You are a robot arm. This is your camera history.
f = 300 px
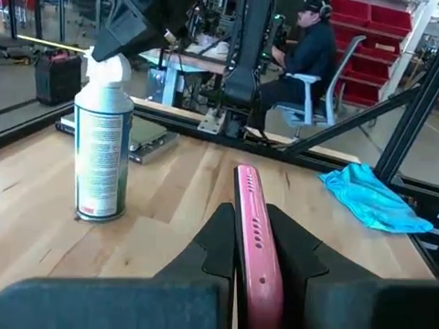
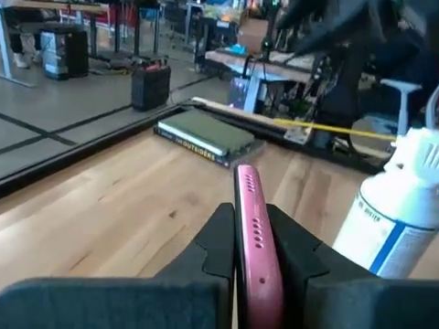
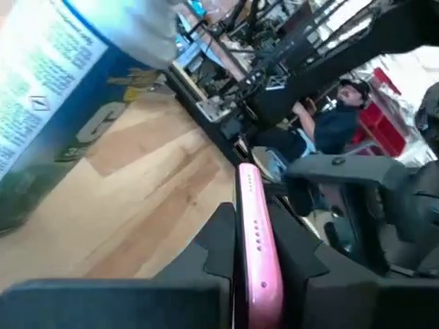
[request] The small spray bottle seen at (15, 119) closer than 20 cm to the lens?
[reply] Yes.
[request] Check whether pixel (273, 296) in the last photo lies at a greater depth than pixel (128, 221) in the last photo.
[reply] No.
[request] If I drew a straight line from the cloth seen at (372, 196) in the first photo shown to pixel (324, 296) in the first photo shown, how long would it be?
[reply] 62.3 cm.
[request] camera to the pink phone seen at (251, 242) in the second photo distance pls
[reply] 7.7 cm.
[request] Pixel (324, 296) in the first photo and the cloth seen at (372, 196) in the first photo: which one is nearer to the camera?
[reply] Pixel (324, 296) in the first photo.
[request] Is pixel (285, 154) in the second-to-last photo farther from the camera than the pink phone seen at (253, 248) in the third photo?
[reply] Yes.
